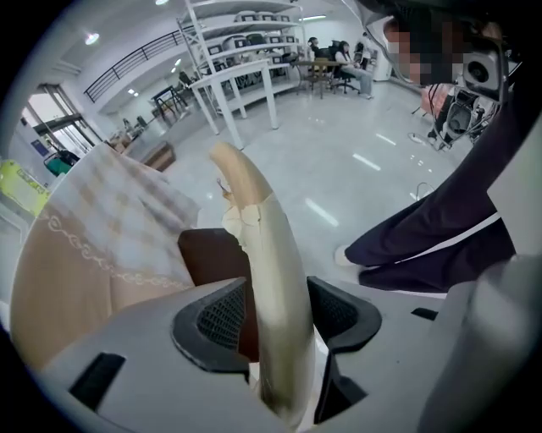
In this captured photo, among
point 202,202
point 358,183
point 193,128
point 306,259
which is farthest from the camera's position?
point 193,128

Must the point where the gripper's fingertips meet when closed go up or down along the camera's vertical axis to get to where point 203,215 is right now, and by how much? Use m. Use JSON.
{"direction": "up", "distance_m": 0.060}

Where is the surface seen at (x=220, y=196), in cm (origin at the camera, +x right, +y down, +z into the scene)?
(-44.6, -16.3, 101.7)

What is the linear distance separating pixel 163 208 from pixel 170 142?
102.78 inches

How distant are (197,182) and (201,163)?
0.306 m

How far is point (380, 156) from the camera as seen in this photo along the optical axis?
3.070 ft

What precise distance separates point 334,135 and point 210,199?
137.5cm

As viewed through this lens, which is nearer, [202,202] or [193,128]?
[202,202]

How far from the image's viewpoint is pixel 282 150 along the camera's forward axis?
45.10 inches

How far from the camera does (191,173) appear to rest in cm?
125.9

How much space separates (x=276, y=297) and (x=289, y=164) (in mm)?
1103

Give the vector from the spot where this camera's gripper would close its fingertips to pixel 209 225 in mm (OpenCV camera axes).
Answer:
(-498, 18, 803)

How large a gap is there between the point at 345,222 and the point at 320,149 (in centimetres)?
74.5

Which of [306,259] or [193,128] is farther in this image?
[193,128]

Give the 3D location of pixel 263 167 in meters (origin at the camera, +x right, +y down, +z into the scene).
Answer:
(-0.090, -0.424, 1.079)

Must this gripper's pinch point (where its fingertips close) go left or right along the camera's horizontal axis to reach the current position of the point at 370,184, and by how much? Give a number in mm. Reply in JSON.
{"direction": "right", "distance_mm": 729}

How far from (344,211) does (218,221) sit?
888 mm

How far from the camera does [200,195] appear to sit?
1070 millimetres

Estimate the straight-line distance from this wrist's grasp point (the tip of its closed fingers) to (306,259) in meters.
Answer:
0.650

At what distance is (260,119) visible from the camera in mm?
1543

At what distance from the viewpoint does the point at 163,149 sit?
1.537 metres

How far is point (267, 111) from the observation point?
1.651 metres

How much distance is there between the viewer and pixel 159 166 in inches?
55.49

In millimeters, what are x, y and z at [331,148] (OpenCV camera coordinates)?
(539, -637, 1063)

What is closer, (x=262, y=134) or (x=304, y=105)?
(x=262, y=134)

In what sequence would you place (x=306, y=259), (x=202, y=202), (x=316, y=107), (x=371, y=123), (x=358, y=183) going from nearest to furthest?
1. (x=306, y=259)
2. (x=358, y=183)
3. (x=202, y=202)
4. (x=371, y=123)
5. (x=316, y=107)

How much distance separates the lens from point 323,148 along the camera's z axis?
1.077 meters
